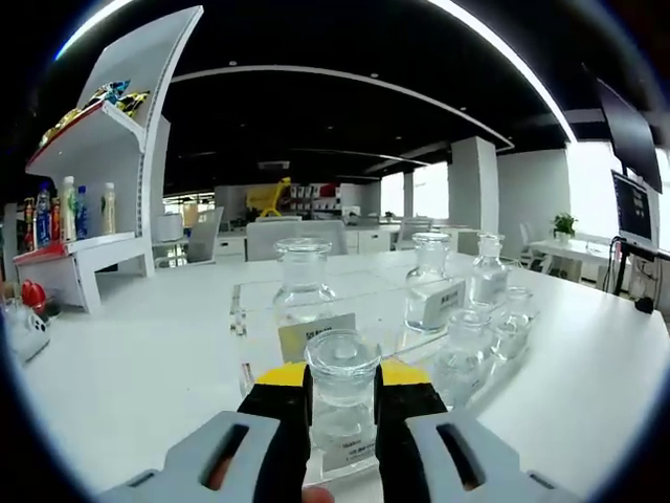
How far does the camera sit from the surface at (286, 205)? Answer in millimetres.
5345 mm
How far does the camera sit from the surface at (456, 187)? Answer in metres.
3.865 m
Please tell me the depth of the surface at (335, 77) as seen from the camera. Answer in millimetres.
2196 mm
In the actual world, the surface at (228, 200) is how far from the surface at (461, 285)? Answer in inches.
226.1 in
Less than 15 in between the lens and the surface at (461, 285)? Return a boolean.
true
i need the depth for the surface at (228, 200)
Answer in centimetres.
491.4 cm
